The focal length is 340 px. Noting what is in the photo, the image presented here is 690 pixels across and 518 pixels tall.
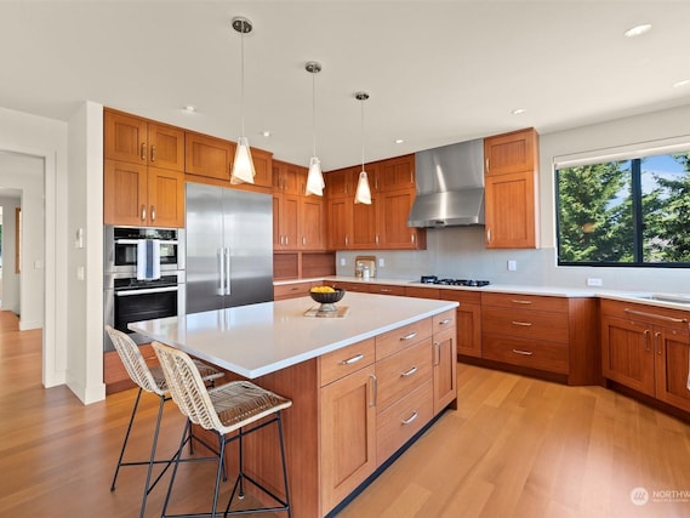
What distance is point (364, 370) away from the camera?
1.73m

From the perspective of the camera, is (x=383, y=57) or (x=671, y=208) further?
(x=671, y=208)

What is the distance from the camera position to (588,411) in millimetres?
2726

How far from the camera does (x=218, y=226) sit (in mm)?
3723

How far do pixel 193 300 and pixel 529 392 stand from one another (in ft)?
10.8

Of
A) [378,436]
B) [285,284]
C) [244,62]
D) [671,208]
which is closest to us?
[378,436]

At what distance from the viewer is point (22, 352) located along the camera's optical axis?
14.0 ft

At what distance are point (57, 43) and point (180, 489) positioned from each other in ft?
8.66

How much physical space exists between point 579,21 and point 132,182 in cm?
347

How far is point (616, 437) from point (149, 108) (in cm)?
431

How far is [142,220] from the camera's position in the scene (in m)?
3.13

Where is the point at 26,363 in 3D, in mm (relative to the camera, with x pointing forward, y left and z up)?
(3837, 3680, -1202)

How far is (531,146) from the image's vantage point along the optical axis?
12.0ft

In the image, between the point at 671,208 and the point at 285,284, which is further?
the point at 285,284

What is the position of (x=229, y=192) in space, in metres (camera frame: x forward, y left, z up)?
(3.83, 1.30, 0.75)

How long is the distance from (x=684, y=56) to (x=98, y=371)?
16.1ft

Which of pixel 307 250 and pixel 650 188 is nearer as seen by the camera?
pixel 650 188

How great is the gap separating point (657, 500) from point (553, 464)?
44 cm

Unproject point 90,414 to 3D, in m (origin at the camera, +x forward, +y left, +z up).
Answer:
(2.62, 2.00, -1.22)

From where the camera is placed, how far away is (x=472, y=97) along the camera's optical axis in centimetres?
289

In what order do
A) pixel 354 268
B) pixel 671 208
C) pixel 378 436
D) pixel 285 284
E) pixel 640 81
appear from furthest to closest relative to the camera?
pixel 354 268 > pixel 285 284 > pixel 671 208 > pixel 640 81 > pixel 378 436

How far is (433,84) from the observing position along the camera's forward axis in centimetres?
264

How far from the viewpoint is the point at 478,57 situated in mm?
2281
